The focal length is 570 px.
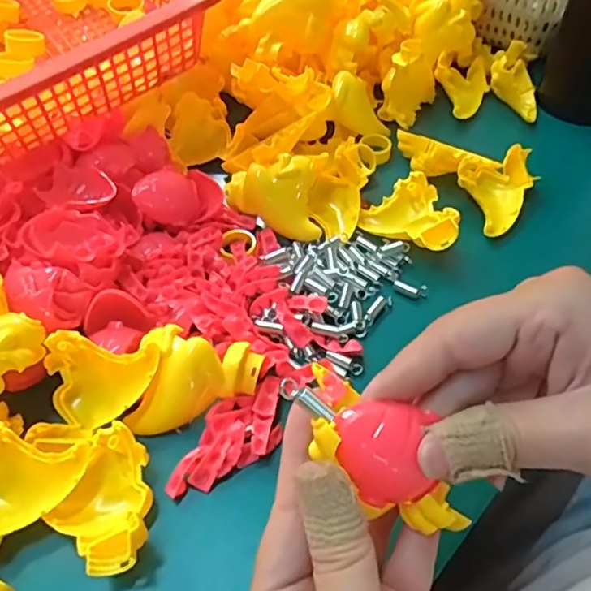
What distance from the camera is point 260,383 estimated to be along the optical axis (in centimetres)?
31.5

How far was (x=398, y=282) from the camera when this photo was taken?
36.7 centimetres

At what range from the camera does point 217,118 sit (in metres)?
0.454

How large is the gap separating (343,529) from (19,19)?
42.0 cm

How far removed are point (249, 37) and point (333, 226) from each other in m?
0.170

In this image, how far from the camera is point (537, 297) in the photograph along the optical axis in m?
0.188

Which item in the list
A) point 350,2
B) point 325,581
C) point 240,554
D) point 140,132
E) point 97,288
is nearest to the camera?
point 325,581

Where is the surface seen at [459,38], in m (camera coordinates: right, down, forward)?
(0.137, -0.213, 0.475)

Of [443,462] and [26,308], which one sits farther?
[26,308]

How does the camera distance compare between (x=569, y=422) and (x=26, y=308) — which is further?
(x=26, y=308)

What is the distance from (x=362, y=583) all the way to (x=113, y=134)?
1.096ft

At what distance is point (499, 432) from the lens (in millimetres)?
187

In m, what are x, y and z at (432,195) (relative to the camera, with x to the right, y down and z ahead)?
(0.095, -0.070, 0.399)

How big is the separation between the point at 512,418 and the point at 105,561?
181 mm

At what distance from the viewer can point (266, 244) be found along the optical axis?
1.252 feet

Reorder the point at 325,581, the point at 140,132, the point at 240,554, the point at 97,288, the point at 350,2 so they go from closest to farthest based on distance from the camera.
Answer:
the point at 325,581, the point at 240,554, the point at 97,288, the point at 140,132, the point at 350,2

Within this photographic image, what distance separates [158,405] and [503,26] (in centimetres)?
45.3

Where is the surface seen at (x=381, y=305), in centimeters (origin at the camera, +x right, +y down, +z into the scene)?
(5.3, 0.6, 35.3)

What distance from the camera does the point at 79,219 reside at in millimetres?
341

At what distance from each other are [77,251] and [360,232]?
0.599 ft

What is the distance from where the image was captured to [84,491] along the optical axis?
283 millimetres

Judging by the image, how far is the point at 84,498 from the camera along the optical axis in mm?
282

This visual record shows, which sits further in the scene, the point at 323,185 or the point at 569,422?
the point at 323,185
